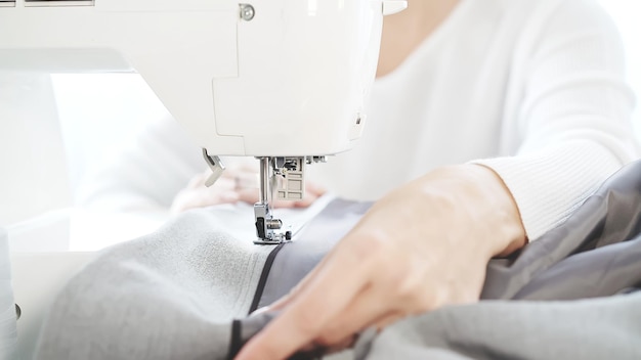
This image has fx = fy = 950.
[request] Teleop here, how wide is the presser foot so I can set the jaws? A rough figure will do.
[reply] Close to 0.02 m.
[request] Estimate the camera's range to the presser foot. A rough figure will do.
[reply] Looks like 0.63 m.
